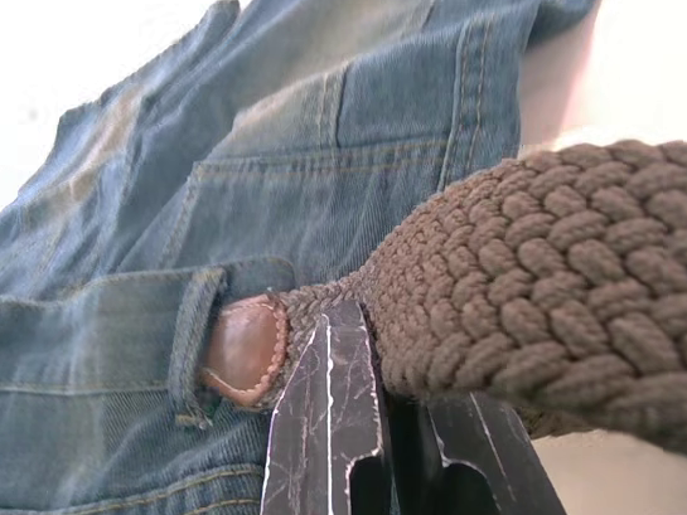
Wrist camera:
farthest of the braided belt at (542, 280) and the spot at (271, 304) ... the spot at (271, 304)
line length the spot at (329, 5) to the braided belt at (542, 280) ... 29 centimeters
depth to the spot at (512, 67) ... 16 centimeters
depth to the spot at (168, 498) ... 13 centimeters
the spot at (198, 141) observed depth ... 30 centimeters
the spot at (290, 339) camera range ... 13 centimeters
the spot at (314, 3) depth estimate ... 31 centimeters
the spot at (329, 5) depth from viewpoint ... 30 centimeters
